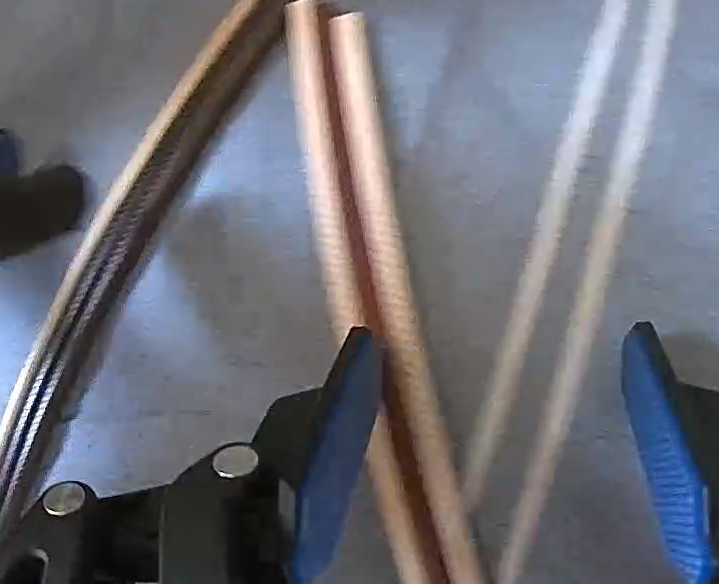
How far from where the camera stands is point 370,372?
0.12 m

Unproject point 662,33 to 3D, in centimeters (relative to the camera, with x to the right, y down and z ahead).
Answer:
(8.5, -7.3, 14.9)

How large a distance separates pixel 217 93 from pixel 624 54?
0.406ft

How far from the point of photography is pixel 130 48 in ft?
0.67

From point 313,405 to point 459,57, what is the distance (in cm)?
11.5

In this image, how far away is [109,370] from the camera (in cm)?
17.0

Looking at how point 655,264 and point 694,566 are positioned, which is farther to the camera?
point 655,264

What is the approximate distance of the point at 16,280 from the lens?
0.19 meters

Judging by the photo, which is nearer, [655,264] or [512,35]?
[655,264]

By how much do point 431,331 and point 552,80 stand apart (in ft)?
0.25

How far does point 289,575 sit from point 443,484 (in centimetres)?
7.0

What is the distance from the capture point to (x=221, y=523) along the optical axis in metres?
0.07

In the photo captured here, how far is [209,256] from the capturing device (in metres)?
0.17

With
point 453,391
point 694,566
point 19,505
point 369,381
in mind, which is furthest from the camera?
point 19,505

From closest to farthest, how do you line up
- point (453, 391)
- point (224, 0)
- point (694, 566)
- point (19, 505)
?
1. point (694, 566)
2. point (453, 391)
3. point (19, 505)
4. point (224, 0)

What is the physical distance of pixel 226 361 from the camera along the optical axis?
0.16 meters

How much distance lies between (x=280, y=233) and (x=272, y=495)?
3.76 inches

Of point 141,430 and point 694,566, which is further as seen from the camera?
point 141,430

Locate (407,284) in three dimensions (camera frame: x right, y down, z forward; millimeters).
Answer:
(12, -2, 154)

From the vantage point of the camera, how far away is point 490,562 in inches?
5.19

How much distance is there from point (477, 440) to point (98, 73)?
0.18m

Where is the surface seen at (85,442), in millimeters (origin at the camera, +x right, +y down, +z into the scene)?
(-82, 46, 166)

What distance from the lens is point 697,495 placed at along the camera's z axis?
0.231ft
